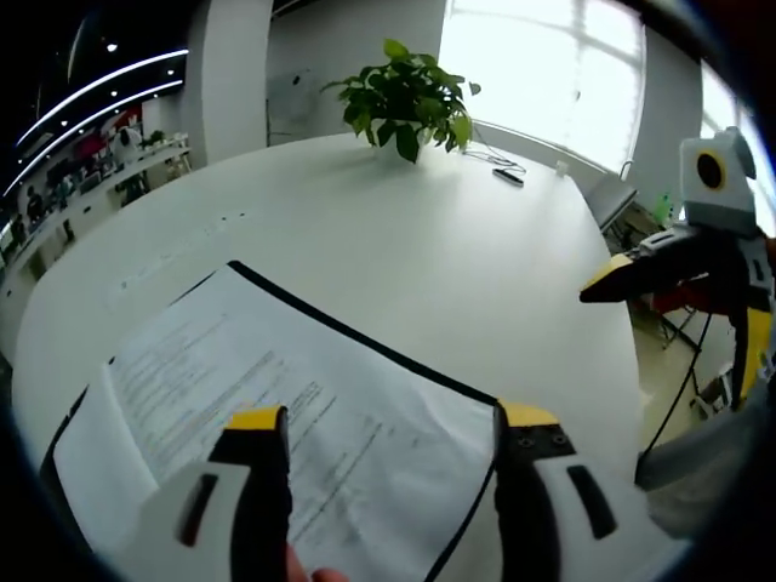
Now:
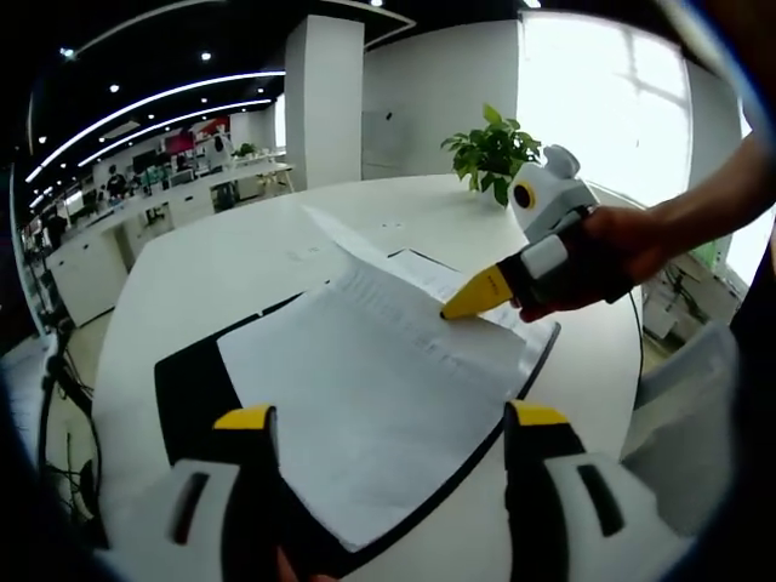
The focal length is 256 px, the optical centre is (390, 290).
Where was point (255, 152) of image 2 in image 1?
[163, 138]
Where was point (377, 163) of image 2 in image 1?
[284, 131]
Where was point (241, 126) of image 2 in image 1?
[153, 113]
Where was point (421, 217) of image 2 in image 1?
[282, 193]
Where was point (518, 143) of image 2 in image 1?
[430, 81]
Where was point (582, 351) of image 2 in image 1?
hidden
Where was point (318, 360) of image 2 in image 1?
out of view
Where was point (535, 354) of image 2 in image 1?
[440, 526]
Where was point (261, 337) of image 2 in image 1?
out of view
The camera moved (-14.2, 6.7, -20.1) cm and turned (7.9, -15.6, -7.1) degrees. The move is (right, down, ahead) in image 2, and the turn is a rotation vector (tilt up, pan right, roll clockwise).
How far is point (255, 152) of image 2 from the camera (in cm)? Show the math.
In image 1: (163, 138)
Lens distortion: too large to triangulate
Depth by eye ≈ 433.1 cm
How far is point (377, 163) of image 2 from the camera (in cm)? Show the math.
In image 1: (284, 131)
Lens distortion: too large to triangulate
Depth by eye ≈ 328.7 cm
